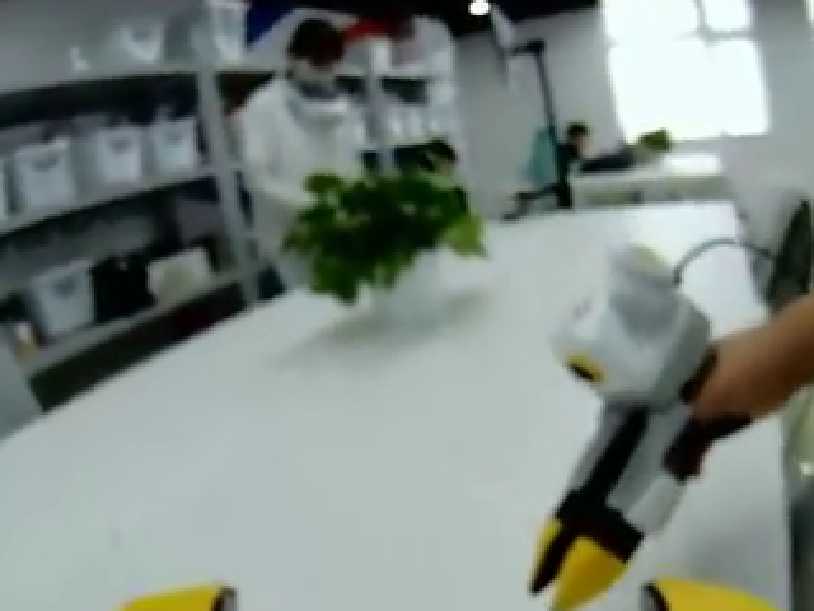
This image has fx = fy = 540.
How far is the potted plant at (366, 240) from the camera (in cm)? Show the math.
Real size ≈ 34.1 cm
Endpoints: (286, 243), (481, 238)
Size in pixels = √((481 - 286)² + (243 - 238)²) = 195 px
Distance from the camera = focal length · real size / size in pixels = 540 · 34.1 / 195 = 94.4 cm
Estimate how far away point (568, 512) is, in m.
0.306
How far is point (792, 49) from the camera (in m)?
3.468
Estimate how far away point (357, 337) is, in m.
0.967
